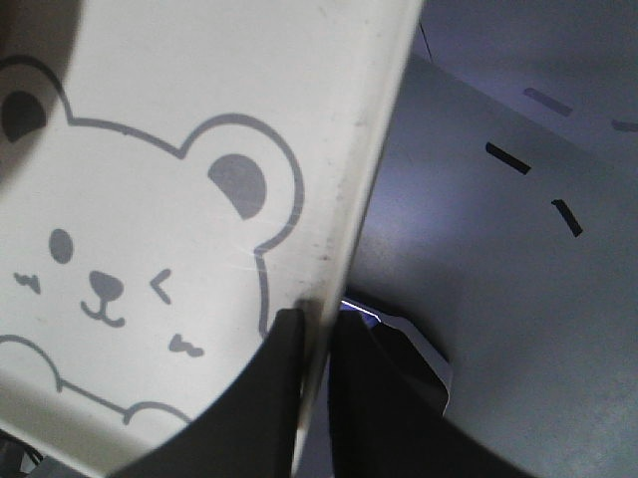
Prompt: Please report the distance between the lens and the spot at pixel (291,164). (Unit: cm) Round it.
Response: about 12 cm

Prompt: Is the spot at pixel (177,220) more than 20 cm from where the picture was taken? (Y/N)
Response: N

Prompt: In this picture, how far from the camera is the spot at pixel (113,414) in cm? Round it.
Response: about 15 cm

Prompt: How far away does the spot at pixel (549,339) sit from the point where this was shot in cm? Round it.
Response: about 97 cm

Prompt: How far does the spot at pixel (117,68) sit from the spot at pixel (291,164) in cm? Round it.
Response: about 5 cm

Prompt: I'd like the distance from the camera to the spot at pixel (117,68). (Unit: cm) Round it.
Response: about 13 cm

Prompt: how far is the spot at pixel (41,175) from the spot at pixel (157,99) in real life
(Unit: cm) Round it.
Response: about 5 cm

